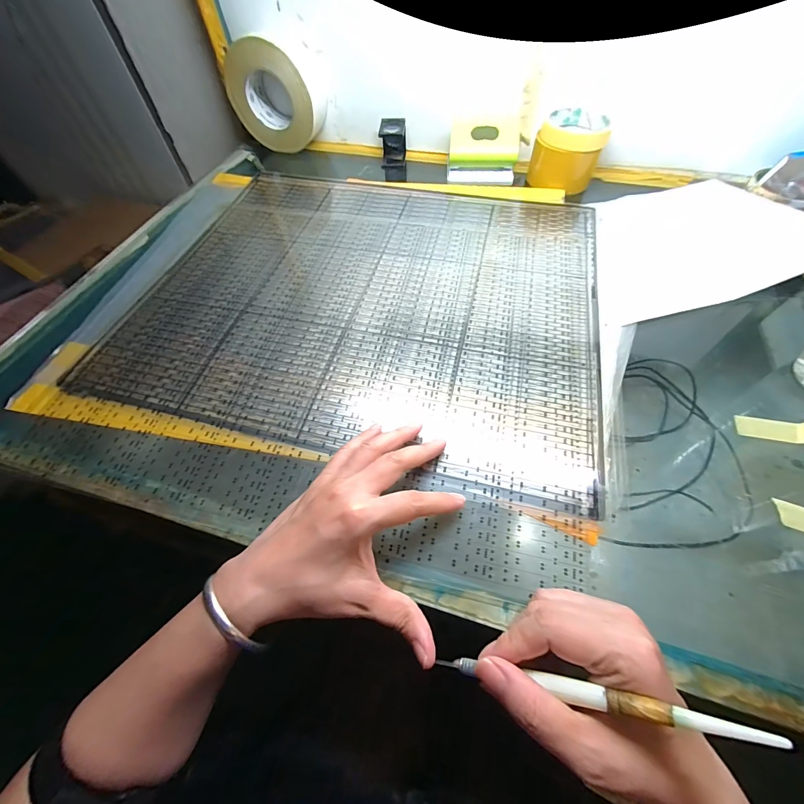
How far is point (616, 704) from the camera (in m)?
0.16
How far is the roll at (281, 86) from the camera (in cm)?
56.1
